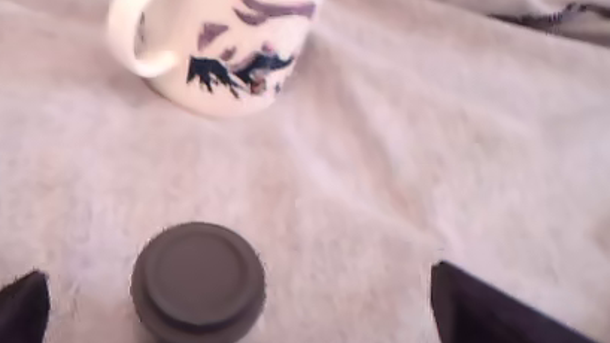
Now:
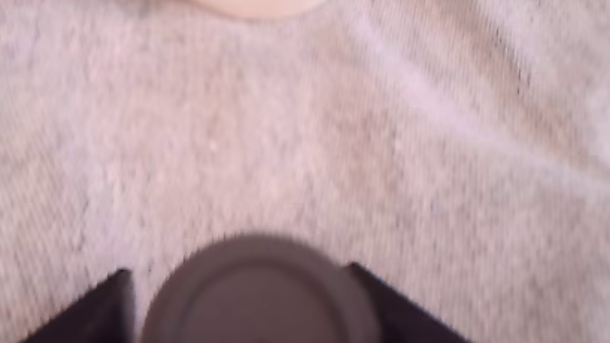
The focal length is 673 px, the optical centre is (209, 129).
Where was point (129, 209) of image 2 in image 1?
[118, 222]
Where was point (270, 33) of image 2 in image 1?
[223, 126]
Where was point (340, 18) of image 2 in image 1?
[272, 121]
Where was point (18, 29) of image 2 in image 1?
[53, 107]
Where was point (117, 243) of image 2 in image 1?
[108, 242]
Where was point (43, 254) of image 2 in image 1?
[63, 242]
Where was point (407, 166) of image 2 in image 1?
[303, 216]
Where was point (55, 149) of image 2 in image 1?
[74, 183]
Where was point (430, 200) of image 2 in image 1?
[314, 237]
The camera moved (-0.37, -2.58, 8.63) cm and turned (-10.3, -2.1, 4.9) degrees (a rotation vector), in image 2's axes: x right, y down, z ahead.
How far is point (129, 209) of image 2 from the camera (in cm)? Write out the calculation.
In image 1: (118, 222)
Lens distortion: small
Without the rotation = (118, 222) rotated by (10.3, 2.1, -4.9) degrees = (147, 107)
Disparity in y = 107 - 209 = -102 px
Pixels from centre = 107 - 129 = -22 px
Depth = (focal length · move down - pixels from centre · move ahead) / disparity = (673 · (-2.58) - (-22) · 8.63) / (-102) = (-1736.34 - (-189.86)) / (-102) = -1546.48 / (-102) = 15.2 cm
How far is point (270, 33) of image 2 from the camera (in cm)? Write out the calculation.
In image 1: (223, 126)
Lens distortion: small
Without the rotation = (223, 126) rotated by (10.3, 2.1, -4.9) degrees = (243, 1)
Disparity in y = 1 - 33 = -32 px
Pixels from centre = 1 - 129 = -128 px
Depth = (focal length · move down - pixels from centre · move ahead) / disparity = (673 · (-2.58) - (-128) · 8.63) / (-32) = (-1736.34 - (-1104.64)) / (-32) = -631.7 / (-32) = 19.7 cm
